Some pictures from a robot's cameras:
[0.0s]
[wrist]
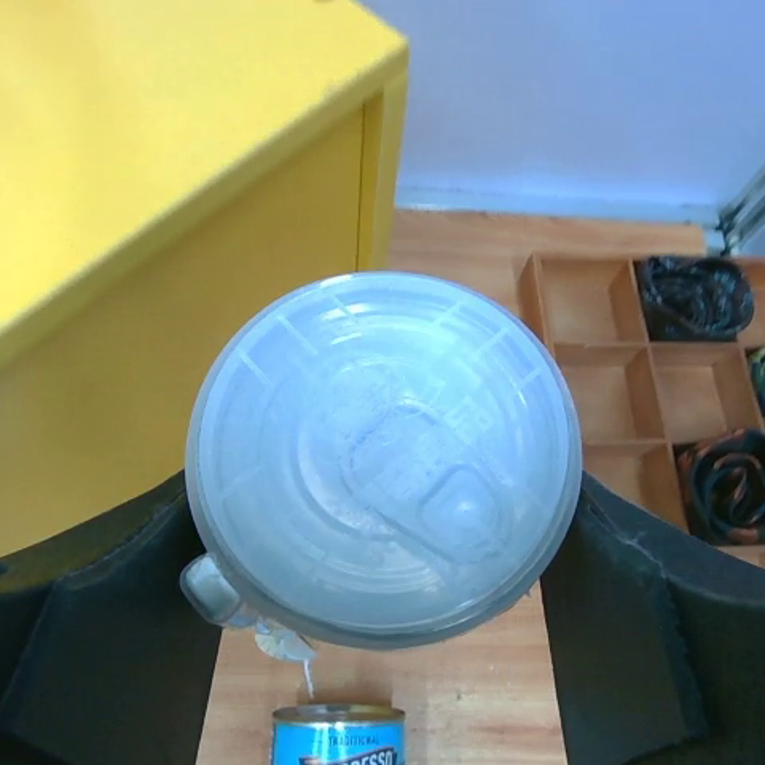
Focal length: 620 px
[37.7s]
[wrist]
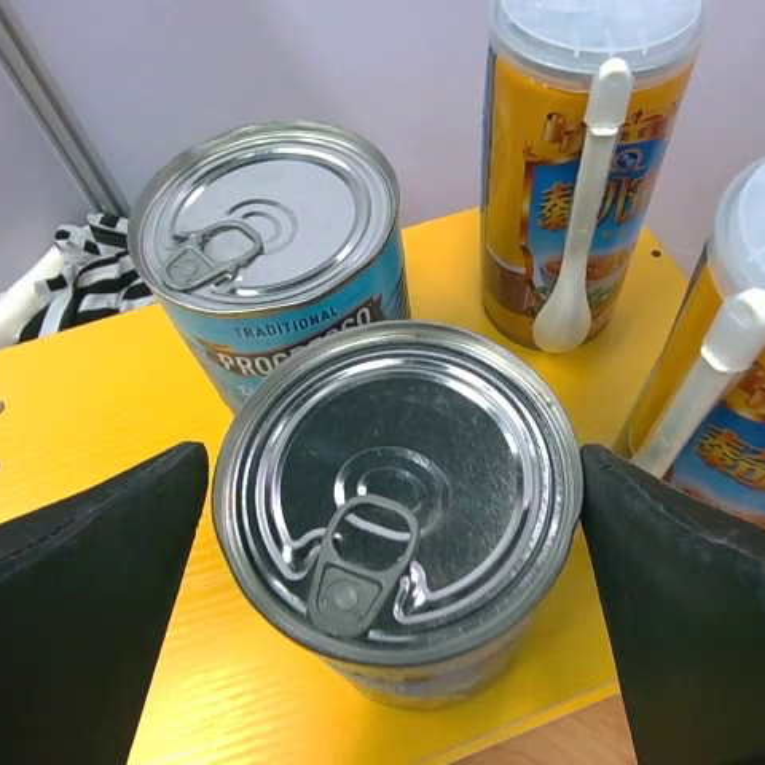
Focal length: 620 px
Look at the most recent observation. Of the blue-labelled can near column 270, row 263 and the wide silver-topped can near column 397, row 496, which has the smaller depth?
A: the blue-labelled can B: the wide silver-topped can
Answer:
B
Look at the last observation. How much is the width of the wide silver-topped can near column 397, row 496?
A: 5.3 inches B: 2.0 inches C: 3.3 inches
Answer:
C
